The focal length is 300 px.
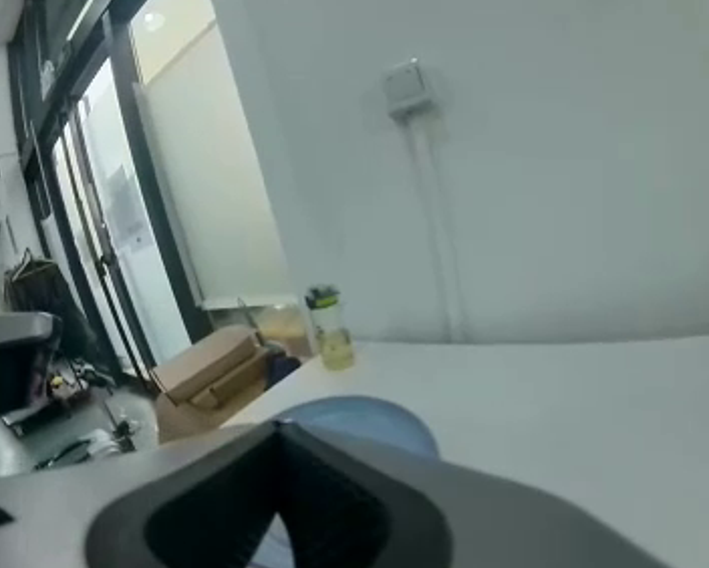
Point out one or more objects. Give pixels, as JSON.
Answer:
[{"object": "plates", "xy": [347, 423]}]

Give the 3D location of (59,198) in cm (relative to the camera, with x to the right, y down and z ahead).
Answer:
(-255.5, -76.1, 182.9)

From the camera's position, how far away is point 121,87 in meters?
1.096

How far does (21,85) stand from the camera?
1676 millimetres

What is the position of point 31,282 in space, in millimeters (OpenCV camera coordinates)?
(-2668, 23, 1660)

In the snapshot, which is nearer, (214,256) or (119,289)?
(214,256)

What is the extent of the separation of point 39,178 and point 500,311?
385.8 cm

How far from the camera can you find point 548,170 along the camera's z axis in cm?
49.8

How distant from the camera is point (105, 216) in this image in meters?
1.569

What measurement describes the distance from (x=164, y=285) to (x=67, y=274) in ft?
5.841

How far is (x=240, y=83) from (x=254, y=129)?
5.01 inches

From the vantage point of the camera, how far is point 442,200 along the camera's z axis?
0.586m

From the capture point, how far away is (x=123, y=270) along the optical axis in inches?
65.26

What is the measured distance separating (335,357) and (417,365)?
0.532 feet

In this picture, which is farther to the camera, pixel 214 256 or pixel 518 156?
pixel 214 256

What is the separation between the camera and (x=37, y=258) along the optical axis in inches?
68.51

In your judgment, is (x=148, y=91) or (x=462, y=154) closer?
(x=462, y=154)

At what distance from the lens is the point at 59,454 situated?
24.71 inches
